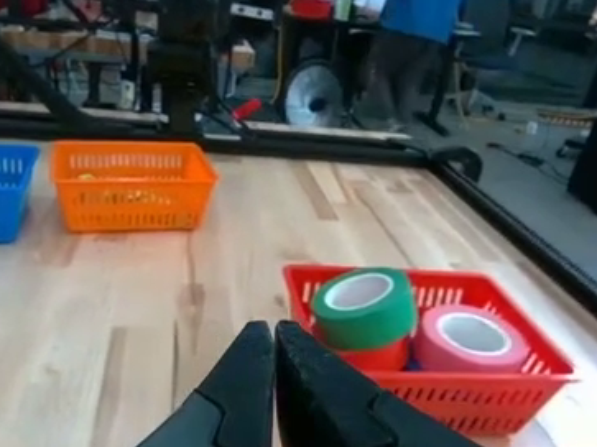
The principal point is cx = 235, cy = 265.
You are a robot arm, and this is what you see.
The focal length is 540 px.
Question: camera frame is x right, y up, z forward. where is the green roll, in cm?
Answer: (7.7, -3.1, 30.9)

